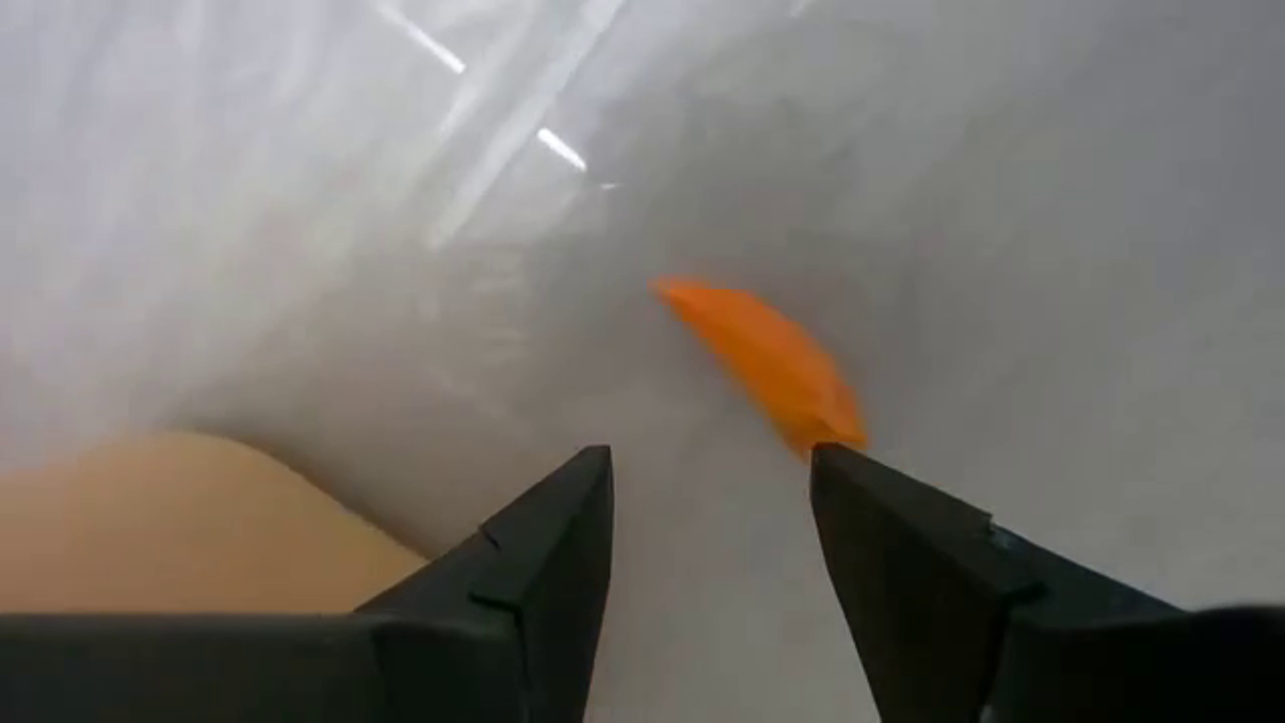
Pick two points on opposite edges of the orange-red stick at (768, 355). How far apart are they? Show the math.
True size ≈ 1.8 cm
Edge pixels: (738, 382), (802, 327)
Size in pixels = √((802 - 738)² + (382 - 327)²) = 84 px
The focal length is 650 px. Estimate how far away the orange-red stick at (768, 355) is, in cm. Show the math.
Distance from the camera = focal length · true size / size in pixels = 650 · 1.8 / 84 = 13.9 cm
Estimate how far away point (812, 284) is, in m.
0.13
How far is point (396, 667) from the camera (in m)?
0.04
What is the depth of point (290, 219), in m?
0.13
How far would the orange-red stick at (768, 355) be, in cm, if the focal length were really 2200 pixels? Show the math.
Distance from the camera = focal length · true size / size in pixels = 2200 · 1.8 / 84 = 47.1 cm
